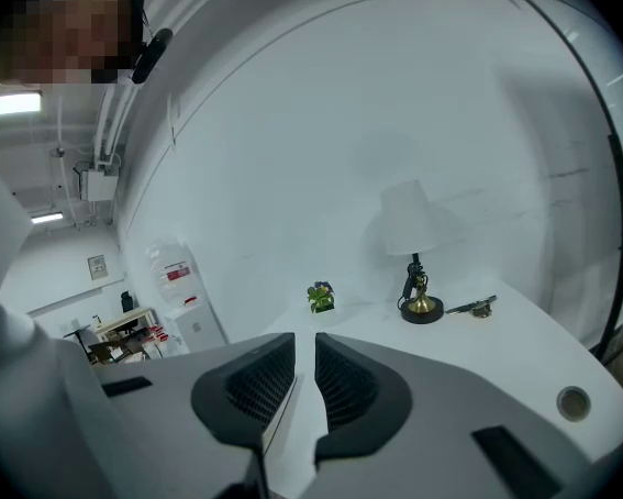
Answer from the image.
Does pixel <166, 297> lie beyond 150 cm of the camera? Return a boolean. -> false
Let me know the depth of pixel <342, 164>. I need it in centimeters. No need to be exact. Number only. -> 57
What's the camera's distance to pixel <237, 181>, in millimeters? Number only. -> 774
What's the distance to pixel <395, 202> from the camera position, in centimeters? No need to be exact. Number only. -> 40
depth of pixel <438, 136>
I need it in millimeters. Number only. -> 417
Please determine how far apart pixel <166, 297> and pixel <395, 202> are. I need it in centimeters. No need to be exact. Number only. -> 145
